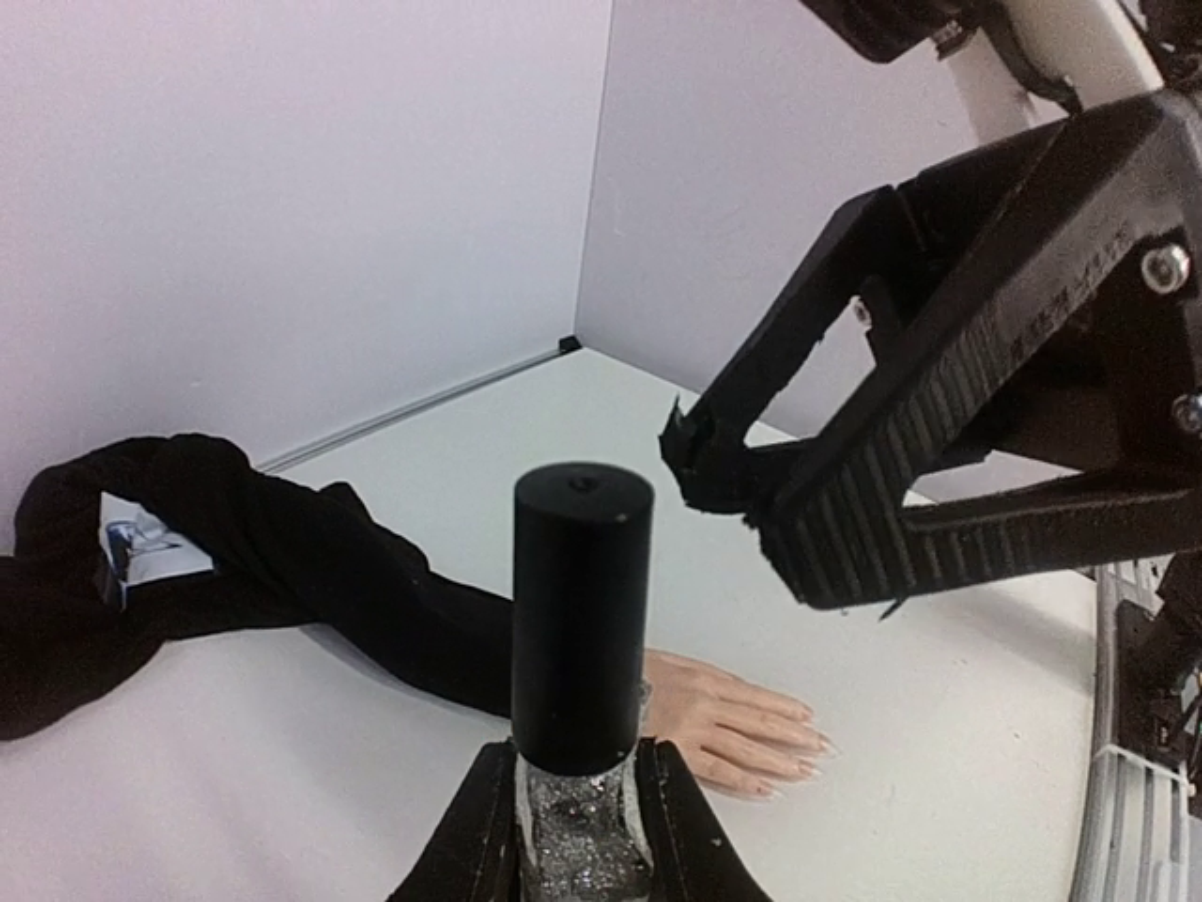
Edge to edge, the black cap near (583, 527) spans 1.5 cm.
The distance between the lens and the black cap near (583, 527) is 6.5 cm.
